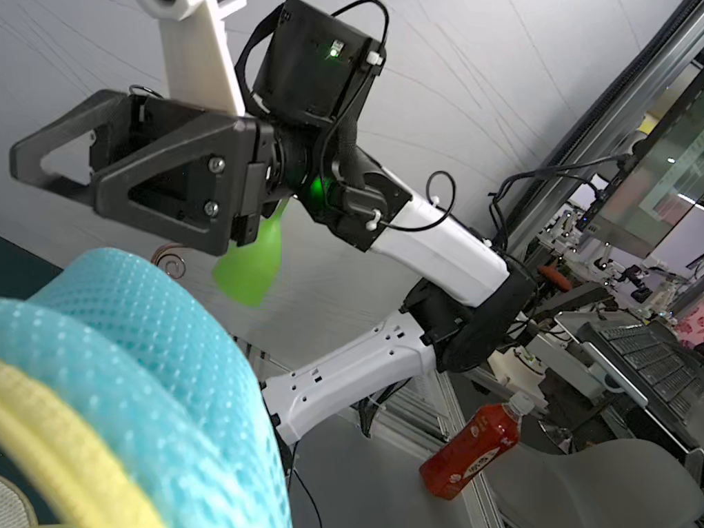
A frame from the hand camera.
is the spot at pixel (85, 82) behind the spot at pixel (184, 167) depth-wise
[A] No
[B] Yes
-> B
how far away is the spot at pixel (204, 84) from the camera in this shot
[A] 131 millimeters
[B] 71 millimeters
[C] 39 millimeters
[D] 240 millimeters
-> D
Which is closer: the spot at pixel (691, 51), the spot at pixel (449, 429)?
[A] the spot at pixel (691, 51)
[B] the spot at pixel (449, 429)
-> A
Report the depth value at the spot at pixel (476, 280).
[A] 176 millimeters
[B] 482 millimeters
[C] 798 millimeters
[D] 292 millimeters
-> B
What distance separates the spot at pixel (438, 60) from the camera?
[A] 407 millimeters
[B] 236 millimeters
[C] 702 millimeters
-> C
